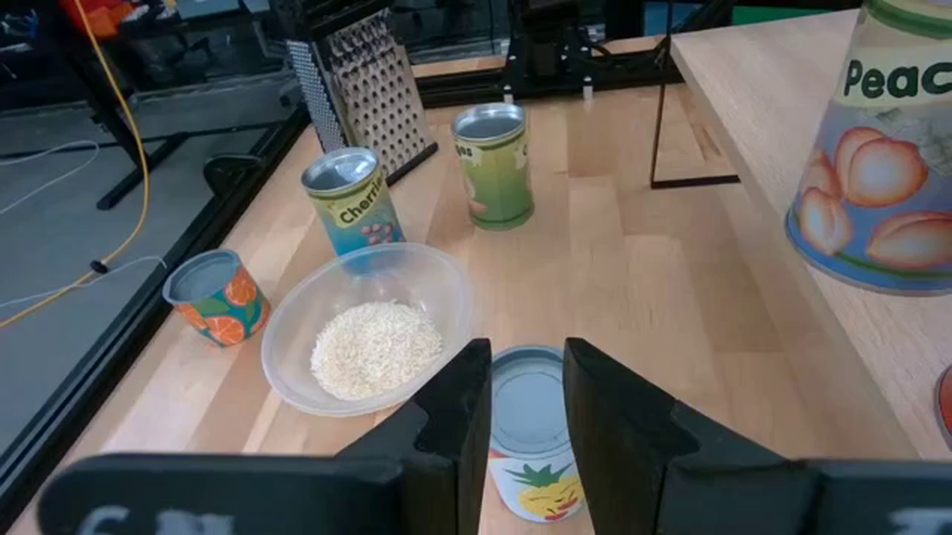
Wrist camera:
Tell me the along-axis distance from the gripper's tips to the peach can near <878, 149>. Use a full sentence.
Projected onto the approach axis, the distance from the fingertips to the peach can near <878, 149> comes to 6.2 centimetres.

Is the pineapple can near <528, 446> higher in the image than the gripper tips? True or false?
False.

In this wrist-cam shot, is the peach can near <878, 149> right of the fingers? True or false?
true

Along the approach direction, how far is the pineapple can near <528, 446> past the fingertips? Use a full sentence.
Looking down the gripper's axis, the fingertips are behind the pineapple can near <528, 446> by 8.9 centimetres.

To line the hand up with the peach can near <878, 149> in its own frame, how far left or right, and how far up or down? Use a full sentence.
The in-plane displacement from the gripper axis to the peach can near <878, 149> amounts to 11.8 centimetres to the right and 4.0 centimetres up.

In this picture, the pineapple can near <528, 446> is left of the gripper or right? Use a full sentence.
The side of the gripper that the pineapple can near <528, 446> is on is the right.

